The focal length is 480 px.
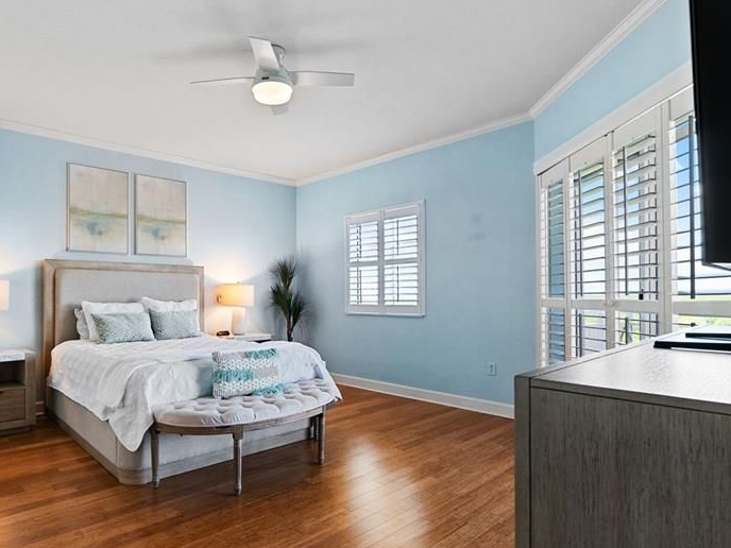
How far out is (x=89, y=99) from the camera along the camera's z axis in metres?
3.53

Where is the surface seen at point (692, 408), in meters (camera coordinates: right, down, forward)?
(0.34, 0.15, 0.56)

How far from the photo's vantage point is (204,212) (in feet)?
17.6

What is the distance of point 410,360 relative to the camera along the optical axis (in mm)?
5123

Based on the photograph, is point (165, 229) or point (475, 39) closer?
point (475, 39)

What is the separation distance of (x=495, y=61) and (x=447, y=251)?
1933 millimetres

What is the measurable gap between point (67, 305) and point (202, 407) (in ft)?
7.61

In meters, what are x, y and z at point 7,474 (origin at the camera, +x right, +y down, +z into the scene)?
(-2.22, 1.24, 2.63)

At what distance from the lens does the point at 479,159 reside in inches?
184

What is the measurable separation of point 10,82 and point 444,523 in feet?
13.1

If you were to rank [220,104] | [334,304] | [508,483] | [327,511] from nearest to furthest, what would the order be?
[327,511] < [508,483] < [220,104] < [334,304]

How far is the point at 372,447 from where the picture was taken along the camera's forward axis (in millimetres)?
3433

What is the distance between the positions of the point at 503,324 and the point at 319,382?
1.88 metres

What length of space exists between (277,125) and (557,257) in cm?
260

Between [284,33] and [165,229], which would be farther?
[165,229]

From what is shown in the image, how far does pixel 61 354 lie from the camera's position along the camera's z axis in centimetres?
368

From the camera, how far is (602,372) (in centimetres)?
74

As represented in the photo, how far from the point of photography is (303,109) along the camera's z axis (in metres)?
4.00

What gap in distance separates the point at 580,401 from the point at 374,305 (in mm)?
4905

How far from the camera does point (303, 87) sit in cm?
361

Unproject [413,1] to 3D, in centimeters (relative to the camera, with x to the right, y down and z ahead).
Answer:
(23, -142, 261)

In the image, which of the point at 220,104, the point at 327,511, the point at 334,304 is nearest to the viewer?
the point at 327,511

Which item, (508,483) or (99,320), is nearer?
(508,483)
